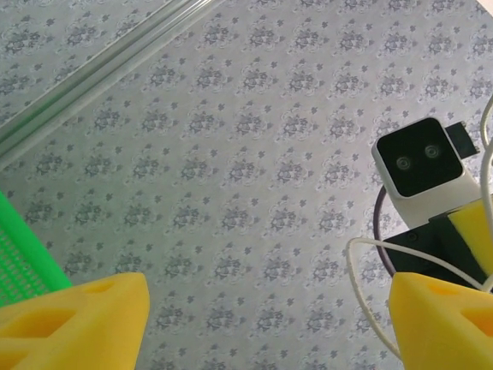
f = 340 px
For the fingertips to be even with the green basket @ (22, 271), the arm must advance 22.0 centimeters.
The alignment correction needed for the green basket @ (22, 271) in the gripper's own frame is 28.2 centimeters left and 20.5 centimeters down.
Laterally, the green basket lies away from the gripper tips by 28.2 centimeters left.
